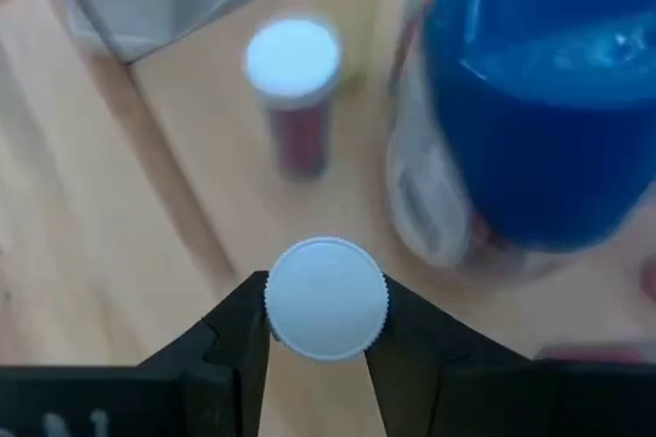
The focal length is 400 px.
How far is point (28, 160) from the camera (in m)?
0.23
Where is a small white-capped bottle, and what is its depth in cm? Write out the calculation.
Location: (324, 298)
Opposite edges: (264, 299), (389, 299)
Span in pixels = 389 - 264 = 125 px
Physical span ~ 2.5 cm
Distance = focal length * physical span / span in pixels = 400 * 2.5 / 125 = 8.0 cm
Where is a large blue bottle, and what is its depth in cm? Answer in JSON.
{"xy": [538, 121], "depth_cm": 6.8}
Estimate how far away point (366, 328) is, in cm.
7.7
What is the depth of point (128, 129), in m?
0.23
